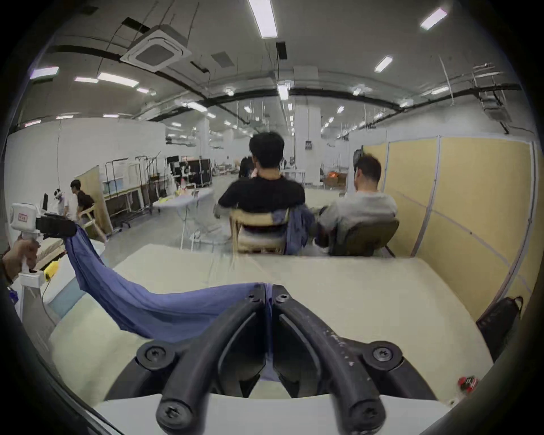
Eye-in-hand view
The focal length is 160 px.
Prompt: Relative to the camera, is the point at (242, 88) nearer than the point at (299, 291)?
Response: no

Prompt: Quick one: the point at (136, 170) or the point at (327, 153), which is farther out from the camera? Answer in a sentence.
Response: The point at (327, 153), it's more distant.

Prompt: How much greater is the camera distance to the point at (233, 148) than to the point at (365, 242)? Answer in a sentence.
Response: The point at (233, 148) is farther by 5.95 m.

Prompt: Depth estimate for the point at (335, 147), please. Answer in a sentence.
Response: The camera is 6.04 m from the point at (335, 147).

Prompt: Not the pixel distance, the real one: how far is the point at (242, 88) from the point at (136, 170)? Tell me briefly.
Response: About 4.71 m apart.

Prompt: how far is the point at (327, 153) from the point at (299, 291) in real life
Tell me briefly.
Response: About 6.68 m apart.

